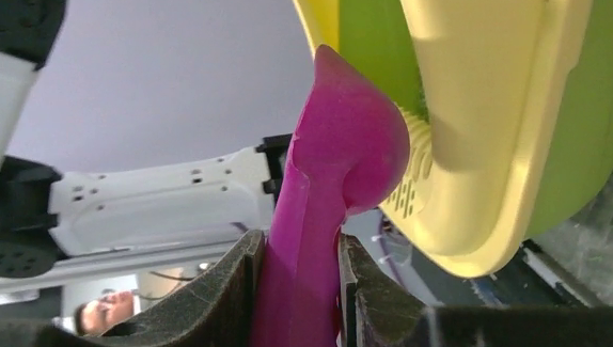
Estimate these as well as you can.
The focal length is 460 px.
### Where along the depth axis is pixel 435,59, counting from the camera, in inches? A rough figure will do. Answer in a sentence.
Pixel 435,59 is at a depth of 7 in.

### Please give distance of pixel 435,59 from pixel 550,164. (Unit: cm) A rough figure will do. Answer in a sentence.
A straight line from pixel 435,59 to pixel 550,164 would be 7 cm long.

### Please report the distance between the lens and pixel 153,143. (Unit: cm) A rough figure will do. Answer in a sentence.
The distance from the camera to pixel 153,143 is 73 cm.

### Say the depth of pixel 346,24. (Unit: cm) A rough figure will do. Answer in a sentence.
The camera is separated from pixel 346,24 by 41 cm.

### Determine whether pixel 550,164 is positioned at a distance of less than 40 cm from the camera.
Yes.

